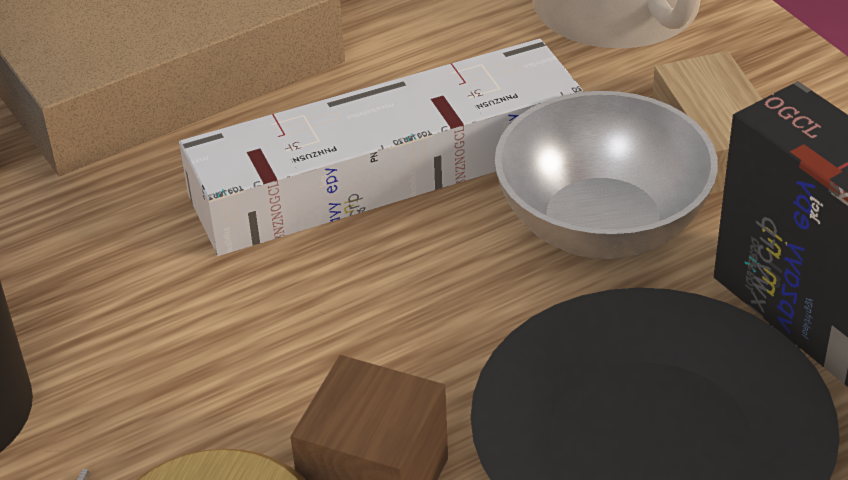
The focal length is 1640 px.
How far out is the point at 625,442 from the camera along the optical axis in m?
0.663

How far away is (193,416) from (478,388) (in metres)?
0.121

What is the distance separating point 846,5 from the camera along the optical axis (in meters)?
2.275

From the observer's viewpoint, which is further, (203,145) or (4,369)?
(203,145)

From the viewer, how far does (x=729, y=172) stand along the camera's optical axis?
0.691m

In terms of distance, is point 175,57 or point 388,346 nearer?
point 388,346

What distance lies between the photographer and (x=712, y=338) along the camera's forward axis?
69.3cm

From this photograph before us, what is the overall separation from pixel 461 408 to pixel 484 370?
0.020 metres

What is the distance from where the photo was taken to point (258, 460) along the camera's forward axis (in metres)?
0.623

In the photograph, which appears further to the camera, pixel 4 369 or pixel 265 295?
pixel 265 295

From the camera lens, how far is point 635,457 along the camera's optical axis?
657 millimetres

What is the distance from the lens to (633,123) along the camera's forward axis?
2.553 ft

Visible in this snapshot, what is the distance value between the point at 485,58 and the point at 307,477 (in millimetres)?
260

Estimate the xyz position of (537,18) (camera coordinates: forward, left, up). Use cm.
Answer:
(88.8, -6.2, 12.0)

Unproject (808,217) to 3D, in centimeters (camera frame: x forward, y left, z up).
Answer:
(65.8, -15.5, 0.9)

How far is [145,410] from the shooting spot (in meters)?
0.690

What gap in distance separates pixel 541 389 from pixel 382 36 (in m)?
0.274
